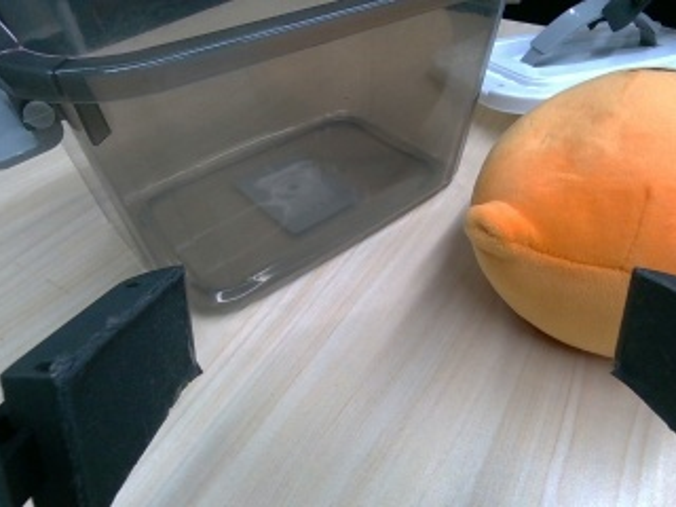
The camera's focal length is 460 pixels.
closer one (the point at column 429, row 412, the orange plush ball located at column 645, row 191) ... the orange plush ball located at column 645, row 191
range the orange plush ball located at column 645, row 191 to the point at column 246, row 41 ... 13.4 centimetres
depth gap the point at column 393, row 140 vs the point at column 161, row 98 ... 8.3 centimetres
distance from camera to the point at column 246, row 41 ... 13.9 centimetres
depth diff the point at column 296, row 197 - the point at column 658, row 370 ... 12.6 centimetres
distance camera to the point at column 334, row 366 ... 20.3 centimetres
